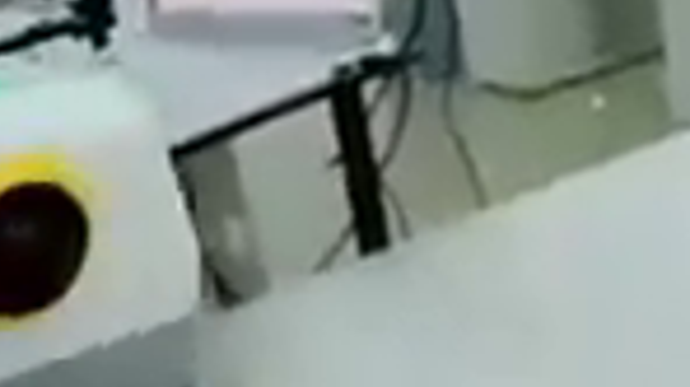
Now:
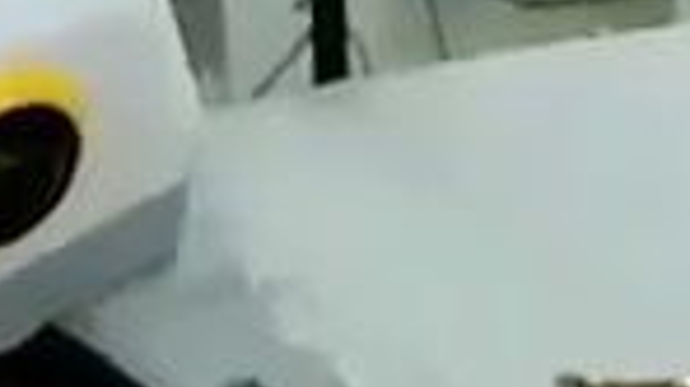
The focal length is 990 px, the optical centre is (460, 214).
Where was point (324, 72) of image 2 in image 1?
[367, 241]
